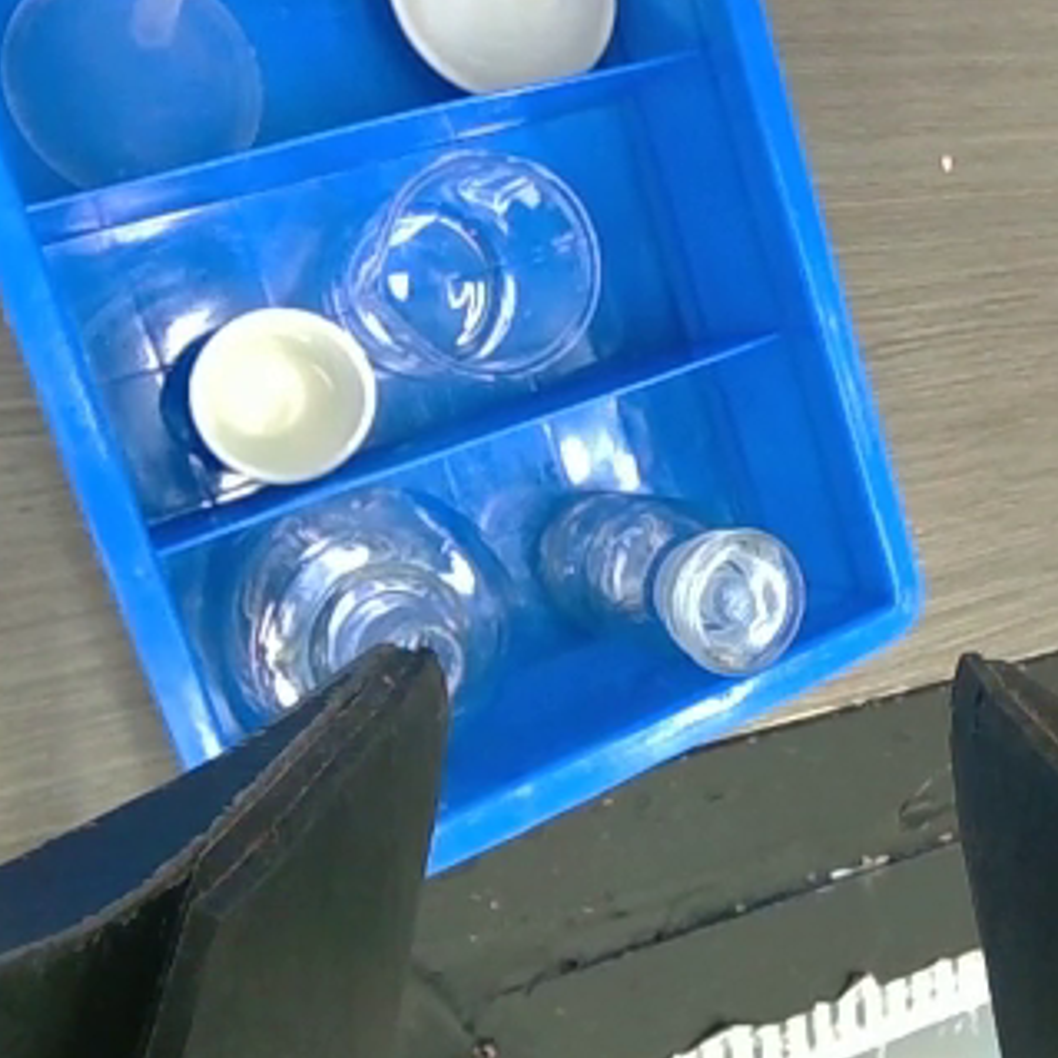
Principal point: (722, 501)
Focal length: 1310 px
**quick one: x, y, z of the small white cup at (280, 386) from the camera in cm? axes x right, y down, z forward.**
(-11.4, -3.0, 33.5)

